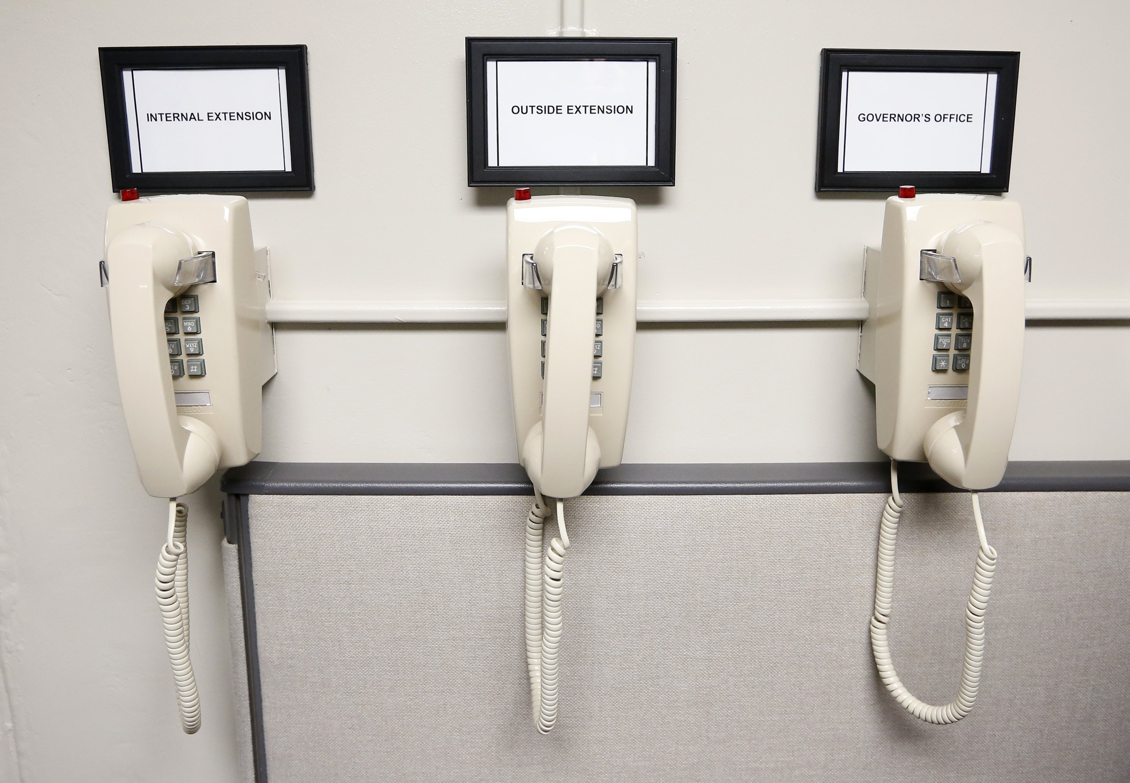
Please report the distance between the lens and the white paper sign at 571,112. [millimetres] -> 701
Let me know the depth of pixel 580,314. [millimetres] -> 589
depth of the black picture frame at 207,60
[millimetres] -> 694
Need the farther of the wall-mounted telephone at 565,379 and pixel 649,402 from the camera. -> pixel 649,402
